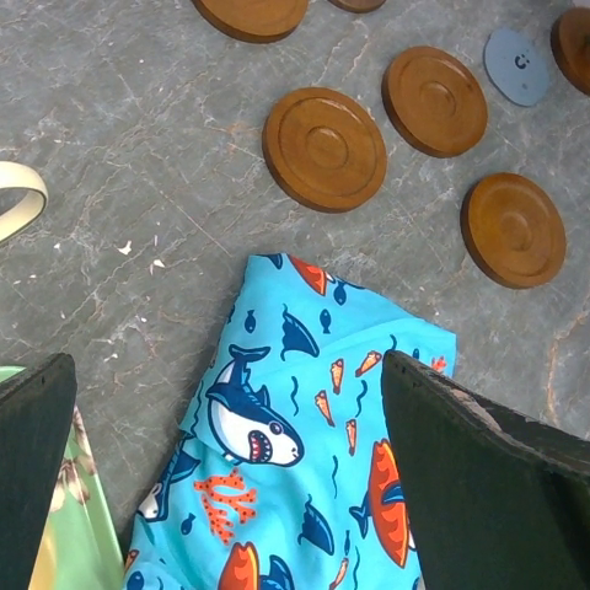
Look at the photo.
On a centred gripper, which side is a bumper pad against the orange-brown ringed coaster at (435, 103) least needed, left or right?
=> Left
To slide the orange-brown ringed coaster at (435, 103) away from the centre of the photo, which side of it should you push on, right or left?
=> Left
